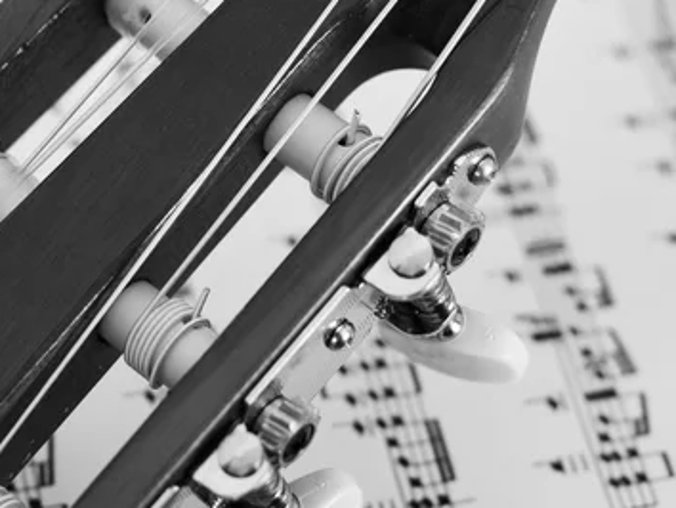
Question: Estimate the distance from the camera to the white tuning button near (468, 350). Answer in inches. A rough figure will do.
Answer: 18 in

Question: Check: the string post near (321, 146) nearer than 25 in to camera? (yes/no)
Answer: yes

Question: Can you tell how far the tuning peg near (440, 317) is from the camera in inches? A rough figure will do.
Answer: 18 in

Question: What's the depth to the surface at (247, 258) in inches? A rough figure will do.
Answer: 22 in

Question: Quick one: depth of the metal screw near (287, 428) in inches? A rough figure will do.
Answer: 17 in

